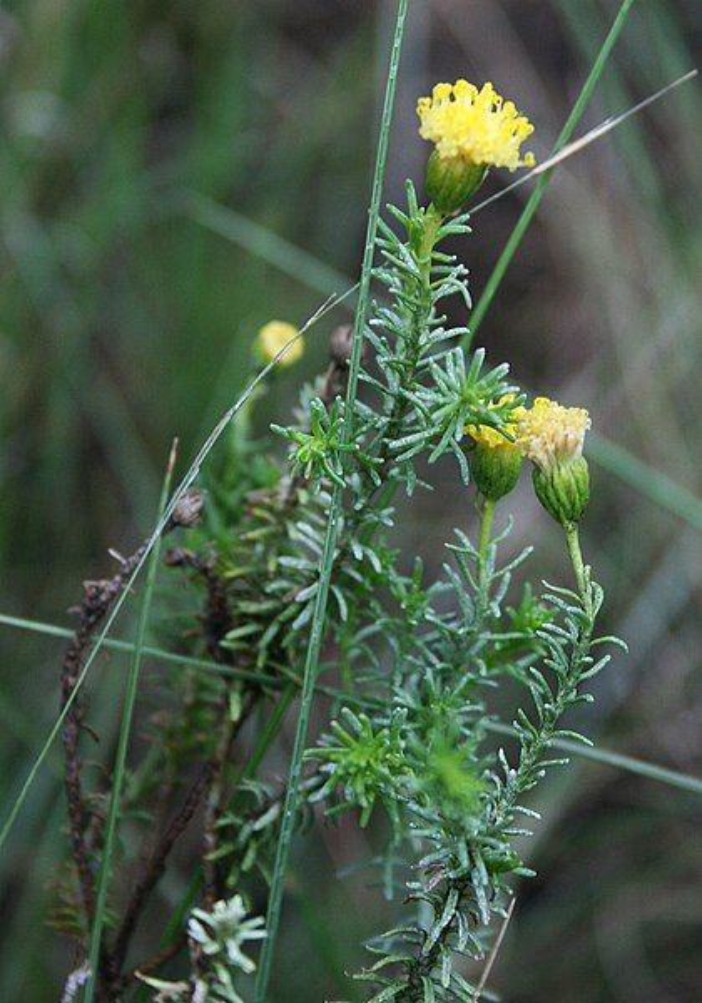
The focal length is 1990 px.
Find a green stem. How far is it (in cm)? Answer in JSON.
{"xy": [330, 535], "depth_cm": 15.7}
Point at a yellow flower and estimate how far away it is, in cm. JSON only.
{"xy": [557, 458], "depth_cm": 15.7}
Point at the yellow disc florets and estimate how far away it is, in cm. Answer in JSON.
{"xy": [475, 126], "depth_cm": 15.7}
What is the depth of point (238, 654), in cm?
17.7
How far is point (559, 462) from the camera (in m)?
0.157
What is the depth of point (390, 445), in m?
0.157
